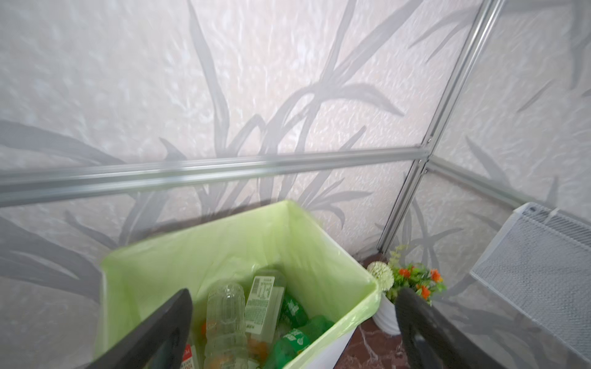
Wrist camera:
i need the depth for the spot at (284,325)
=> 42.3 centimetres.
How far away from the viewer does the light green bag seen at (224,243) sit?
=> 35.5 centimetres.
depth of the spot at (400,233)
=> 77.2 centimetres.
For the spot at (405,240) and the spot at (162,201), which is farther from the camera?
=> The spot at (405,240).
